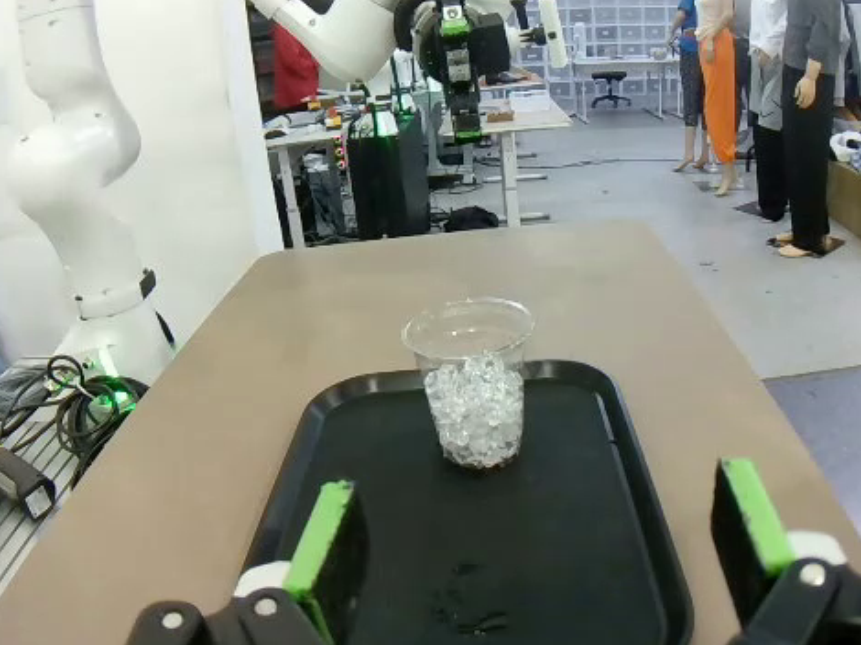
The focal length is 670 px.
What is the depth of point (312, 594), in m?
0.11
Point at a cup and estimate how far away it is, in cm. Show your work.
Location: (484, 426)
Edge pixels: (453, 460), (472, 298)
Span in the image = √((472 − 453)² + (460 − 298)²) = 163 px
Actual span ≈ 11.3 cm
Distance from the camera = focal length × actual span ÷ span in the image = 670 × 11.3 ÷ 163 = 46.4 cm
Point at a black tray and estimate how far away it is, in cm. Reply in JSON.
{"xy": [530, 578], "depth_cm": 35.5}
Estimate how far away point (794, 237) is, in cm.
322.3
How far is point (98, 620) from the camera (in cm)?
33.3
